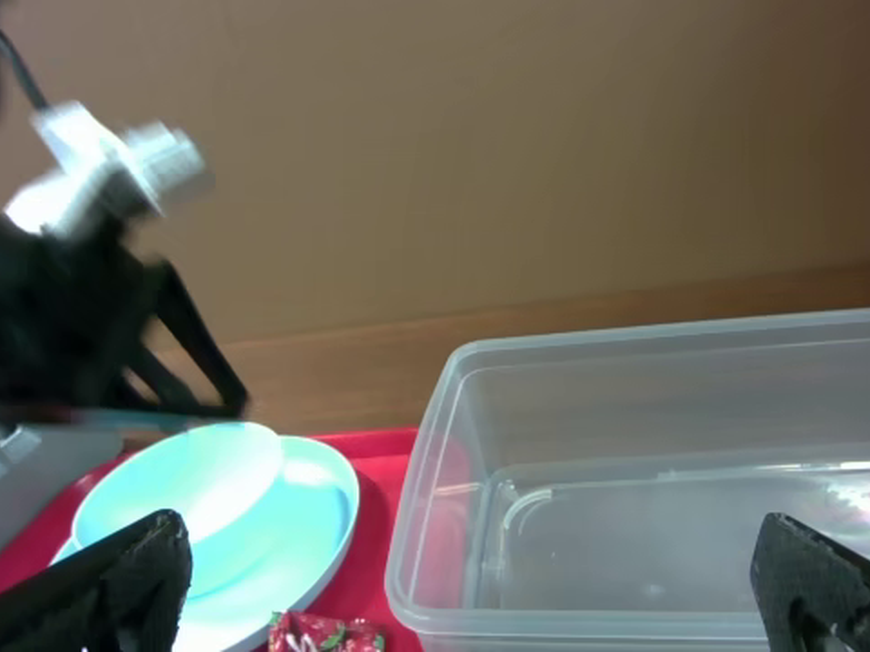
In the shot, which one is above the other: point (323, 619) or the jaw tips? the jaw tips
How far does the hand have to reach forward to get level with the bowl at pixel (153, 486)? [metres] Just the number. 0.218
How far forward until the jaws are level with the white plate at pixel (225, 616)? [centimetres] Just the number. 14.4
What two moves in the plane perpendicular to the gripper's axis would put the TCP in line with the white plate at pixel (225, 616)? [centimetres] left: 13.1 and down: 19.8
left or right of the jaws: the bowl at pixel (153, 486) left
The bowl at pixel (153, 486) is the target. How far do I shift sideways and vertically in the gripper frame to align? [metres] left: 0.201 and down: 0.173
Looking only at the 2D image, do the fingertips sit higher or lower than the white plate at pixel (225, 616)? higher
